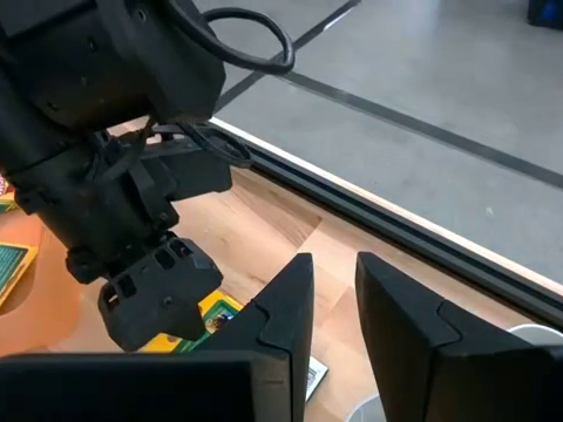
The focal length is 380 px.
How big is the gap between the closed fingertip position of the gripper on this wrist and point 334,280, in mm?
213

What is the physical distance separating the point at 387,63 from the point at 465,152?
69.3 cm

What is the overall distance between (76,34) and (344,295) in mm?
246

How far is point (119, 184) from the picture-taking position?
0.210 meters

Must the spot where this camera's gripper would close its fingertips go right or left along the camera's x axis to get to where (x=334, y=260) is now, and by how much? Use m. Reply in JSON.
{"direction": "right", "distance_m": 0.029}

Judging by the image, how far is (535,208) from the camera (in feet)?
4.357

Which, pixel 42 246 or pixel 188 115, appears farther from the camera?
pixel 42 246

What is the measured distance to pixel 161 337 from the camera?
290mm

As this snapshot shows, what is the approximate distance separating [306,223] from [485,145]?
57.61 inches

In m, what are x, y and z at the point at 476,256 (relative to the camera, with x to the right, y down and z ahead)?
(0.160, 0.037, 0.304)

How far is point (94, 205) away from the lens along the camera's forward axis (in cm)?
20.3

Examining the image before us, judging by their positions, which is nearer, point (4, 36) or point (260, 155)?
point (4, 36)

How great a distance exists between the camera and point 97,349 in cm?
30.0

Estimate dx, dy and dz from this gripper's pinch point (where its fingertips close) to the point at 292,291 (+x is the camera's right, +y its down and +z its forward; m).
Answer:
(-0.015, -0.001, -0.028)

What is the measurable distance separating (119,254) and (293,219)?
0.174m

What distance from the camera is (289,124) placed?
5.557ft

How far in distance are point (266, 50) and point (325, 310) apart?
2.016 meters

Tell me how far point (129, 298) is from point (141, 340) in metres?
0.020

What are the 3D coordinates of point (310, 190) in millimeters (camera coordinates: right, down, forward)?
(27, -19, 361)

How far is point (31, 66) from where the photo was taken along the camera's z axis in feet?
0.518

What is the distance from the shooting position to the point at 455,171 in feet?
4.795

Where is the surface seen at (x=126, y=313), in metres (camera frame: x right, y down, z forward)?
(-0.070, 0.046, 0.178)

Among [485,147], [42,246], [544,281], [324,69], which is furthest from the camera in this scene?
[324,69]

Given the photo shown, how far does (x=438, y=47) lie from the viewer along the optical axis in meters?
1.990

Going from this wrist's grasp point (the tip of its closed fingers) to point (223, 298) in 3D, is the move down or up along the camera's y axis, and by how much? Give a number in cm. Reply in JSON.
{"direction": "down", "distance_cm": 5.1}

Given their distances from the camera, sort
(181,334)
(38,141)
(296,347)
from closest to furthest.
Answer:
(296,347) < (38,141) < (181,334)

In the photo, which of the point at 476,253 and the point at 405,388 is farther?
the point at 476,253
